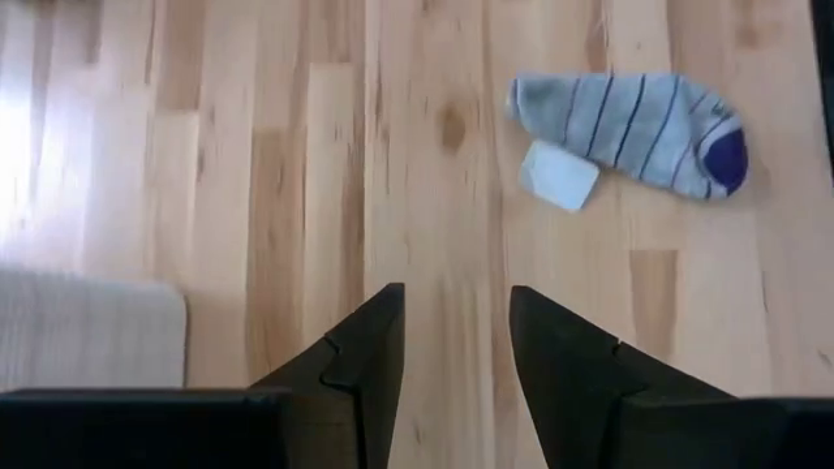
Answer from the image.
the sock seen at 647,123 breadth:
2.6 inches
